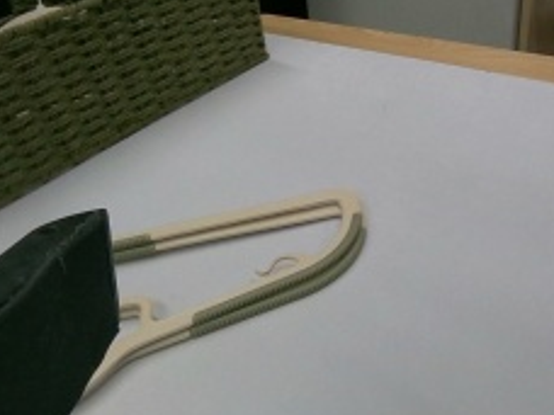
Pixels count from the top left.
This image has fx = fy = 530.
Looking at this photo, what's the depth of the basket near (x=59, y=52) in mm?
approx. 416 mm
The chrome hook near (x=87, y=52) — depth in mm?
not in the image
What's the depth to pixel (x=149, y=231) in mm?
approx. 356 mm
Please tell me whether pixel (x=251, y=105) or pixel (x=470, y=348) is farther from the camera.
pixel (x=251, y=105)
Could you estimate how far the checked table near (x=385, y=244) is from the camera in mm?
not visible
